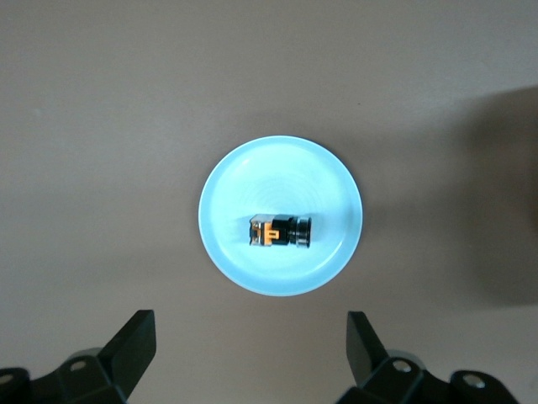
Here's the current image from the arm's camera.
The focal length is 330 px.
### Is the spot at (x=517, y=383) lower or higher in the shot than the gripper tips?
Lower.

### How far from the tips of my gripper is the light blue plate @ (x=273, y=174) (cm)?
Approximately 23.4 cm.

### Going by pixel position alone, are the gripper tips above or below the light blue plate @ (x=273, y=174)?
Below.

